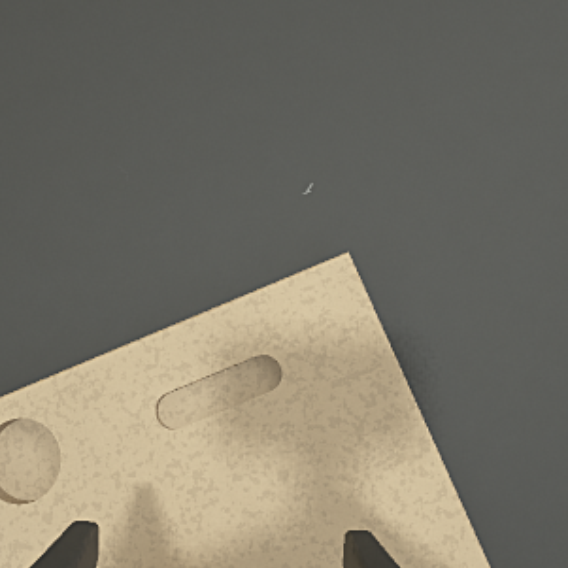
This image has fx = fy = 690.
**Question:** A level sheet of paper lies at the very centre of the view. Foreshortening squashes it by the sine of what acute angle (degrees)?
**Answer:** 81 deg.

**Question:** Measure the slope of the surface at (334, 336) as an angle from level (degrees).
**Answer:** 0 deg.

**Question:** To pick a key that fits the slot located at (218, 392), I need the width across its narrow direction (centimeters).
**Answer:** 0.9 centimeters.

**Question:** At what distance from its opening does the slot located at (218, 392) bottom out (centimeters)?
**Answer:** 0.3 centimeters.

